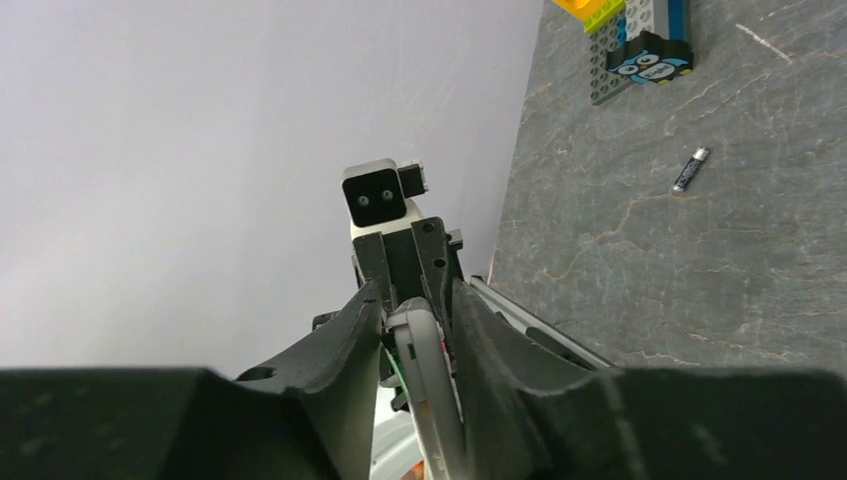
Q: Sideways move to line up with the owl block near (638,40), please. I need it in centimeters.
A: Right: 19.8 centimeters
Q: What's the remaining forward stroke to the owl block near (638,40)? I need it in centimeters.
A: About 30.2 centimeters
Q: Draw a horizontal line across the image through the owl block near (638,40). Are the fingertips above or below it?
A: Below
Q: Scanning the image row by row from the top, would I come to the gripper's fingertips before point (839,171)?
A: No
